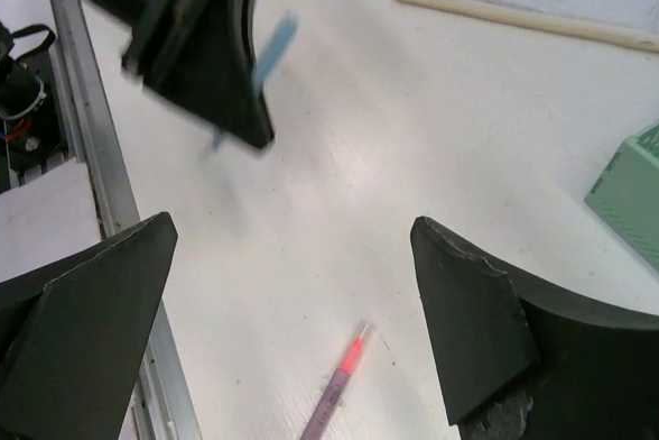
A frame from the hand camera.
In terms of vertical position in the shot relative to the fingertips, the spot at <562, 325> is further down.
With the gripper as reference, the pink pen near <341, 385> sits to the right.
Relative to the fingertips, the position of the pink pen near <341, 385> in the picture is lower.
